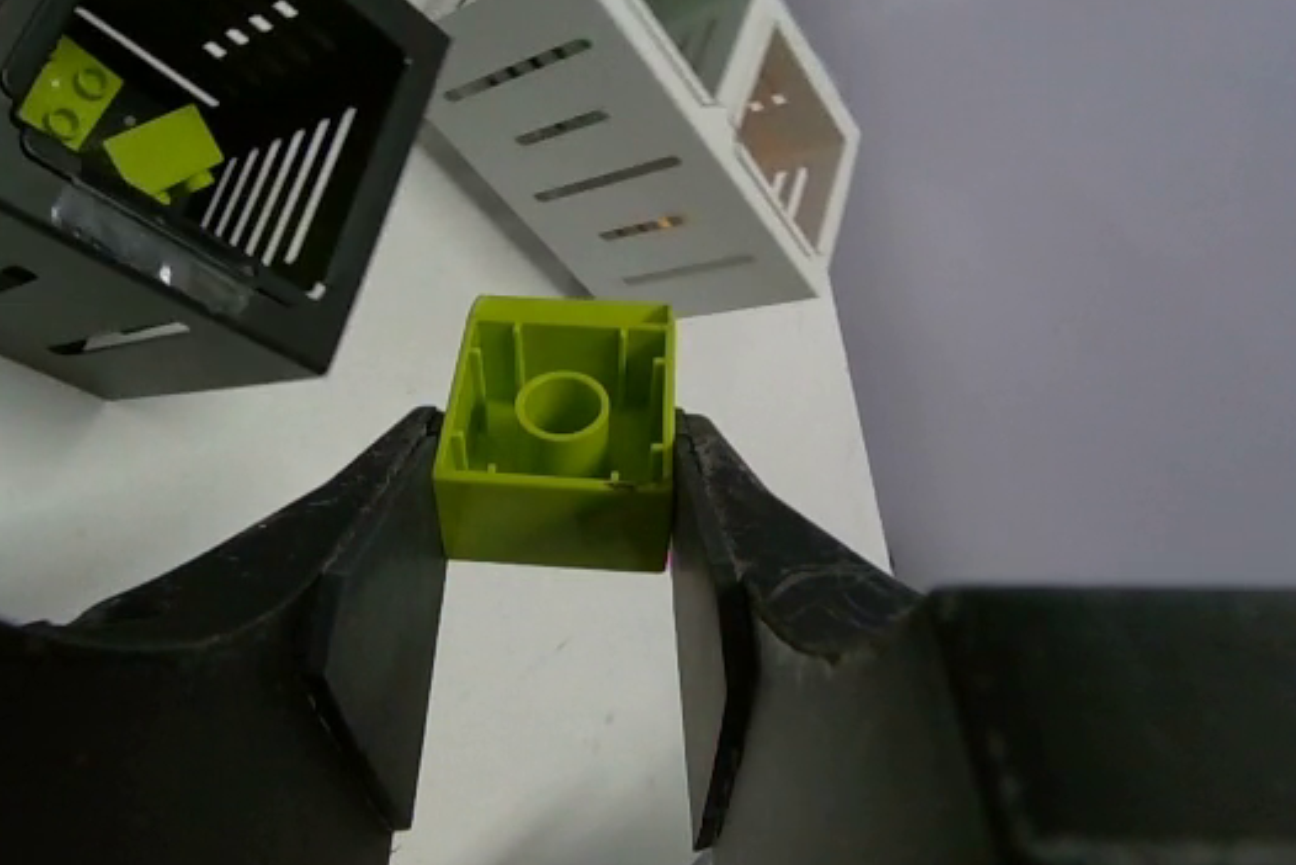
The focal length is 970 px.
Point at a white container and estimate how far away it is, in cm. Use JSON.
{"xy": [631, 87], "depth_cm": 36.1}
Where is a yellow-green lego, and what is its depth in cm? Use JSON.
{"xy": [166, 154], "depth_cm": 28.7}
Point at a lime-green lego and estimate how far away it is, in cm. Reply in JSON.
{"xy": [555, 452], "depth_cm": 13.9}
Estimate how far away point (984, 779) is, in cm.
3.6
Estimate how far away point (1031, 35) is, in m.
0.648
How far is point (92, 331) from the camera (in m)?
0.247
